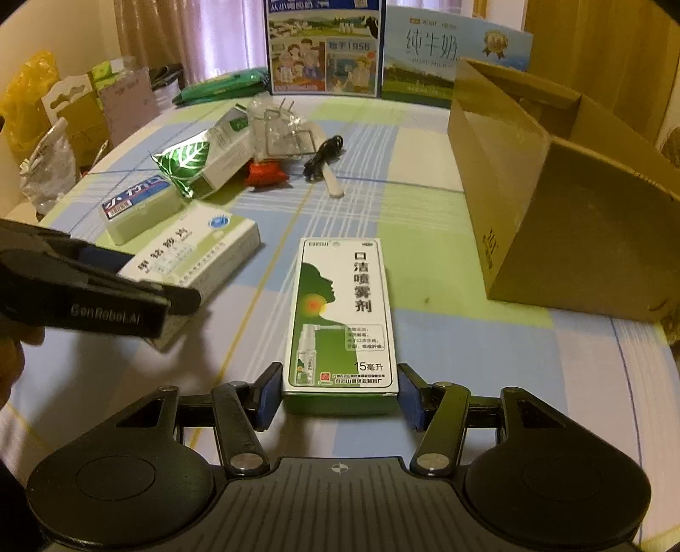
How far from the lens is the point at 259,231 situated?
249 mm

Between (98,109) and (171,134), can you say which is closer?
(171,134)

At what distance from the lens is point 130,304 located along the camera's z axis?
11.4 cm

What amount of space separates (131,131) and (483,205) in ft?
4.47

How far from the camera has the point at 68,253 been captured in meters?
0.15

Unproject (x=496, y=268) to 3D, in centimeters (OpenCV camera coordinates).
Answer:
(11.1, -1.7, 20.5)

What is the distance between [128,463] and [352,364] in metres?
0.10

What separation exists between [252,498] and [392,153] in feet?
1.31

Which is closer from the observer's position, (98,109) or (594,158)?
(594,158)

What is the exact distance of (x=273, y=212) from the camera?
0.29 metres

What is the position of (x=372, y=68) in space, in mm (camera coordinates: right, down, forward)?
(64, -422, 487)

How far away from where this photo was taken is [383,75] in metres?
0.49

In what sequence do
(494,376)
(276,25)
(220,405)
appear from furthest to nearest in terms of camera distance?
(276,25), (494,376), (220,405)

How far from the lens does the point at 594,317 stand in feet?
0.68

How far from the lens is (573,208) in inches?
5.78

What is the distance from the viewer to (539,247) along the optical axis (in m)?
0.17

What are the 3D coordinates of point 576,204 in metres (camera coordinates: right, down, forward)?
(0.141, -0.053, 0.145)

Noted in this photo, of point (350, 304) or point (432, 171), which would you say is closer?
point (350, 304)

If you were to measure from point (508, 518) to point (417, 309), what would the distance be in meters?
0.18

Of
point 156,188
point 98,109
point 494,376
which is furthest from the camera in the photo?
point 98,109

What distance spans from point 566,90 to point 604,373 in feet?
1.35

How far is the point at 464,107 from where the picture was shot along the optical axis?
306 mm

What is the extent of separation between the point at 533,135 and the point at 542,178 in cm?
2.9
